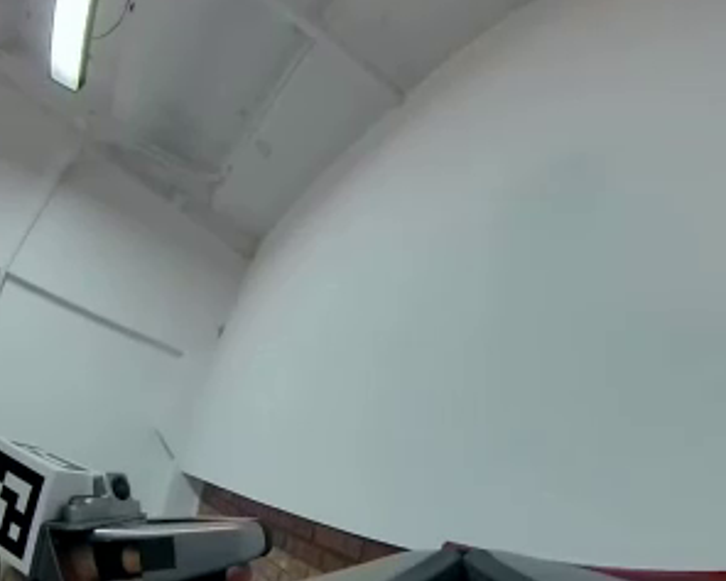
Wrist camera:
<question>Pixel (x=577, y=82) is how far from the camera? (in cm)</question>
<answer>63.3</answer>
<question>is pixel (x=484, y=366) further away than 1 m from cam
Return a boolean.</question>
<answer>false</answer>
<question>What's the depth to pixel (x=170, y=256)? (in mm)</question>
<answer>2572</answer>
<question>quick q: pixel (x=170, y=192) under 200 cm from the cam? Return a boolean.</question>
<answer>false</answer>
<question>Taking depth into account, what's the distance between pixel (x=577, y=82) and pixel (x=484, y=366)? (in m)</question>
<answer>0.614</answer>
